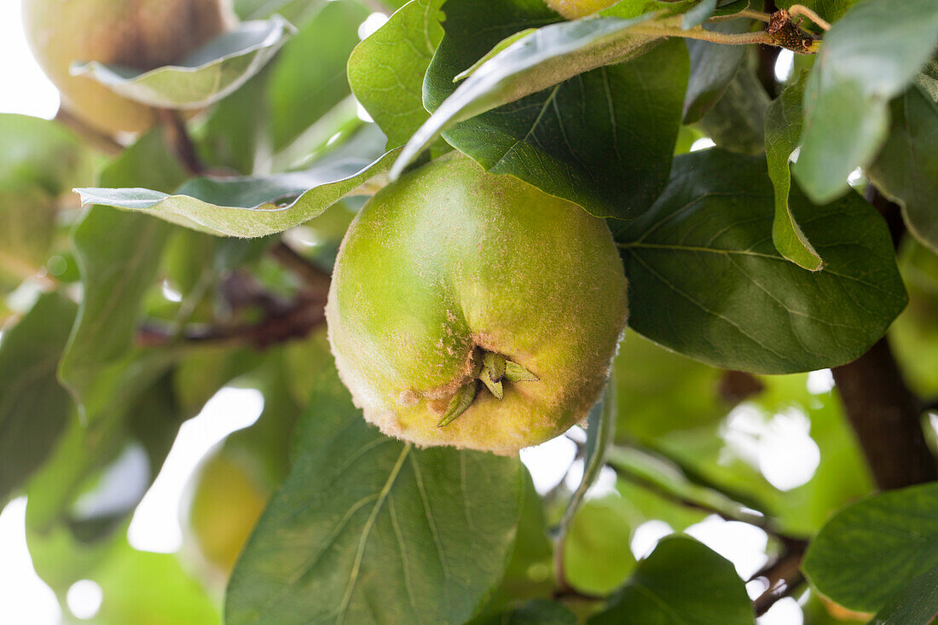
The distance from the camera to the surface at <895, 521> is 41.7 cm.
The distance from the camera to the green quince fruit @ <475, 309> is 33.4 cm.
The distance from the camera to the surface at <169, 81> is 43.8 cm.
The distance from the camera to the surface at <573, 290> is 33.8 cm.
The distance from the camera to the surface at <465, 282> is 33.4 cm.
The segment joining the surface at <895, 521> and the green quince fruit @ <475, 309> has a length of 17.5 cm.
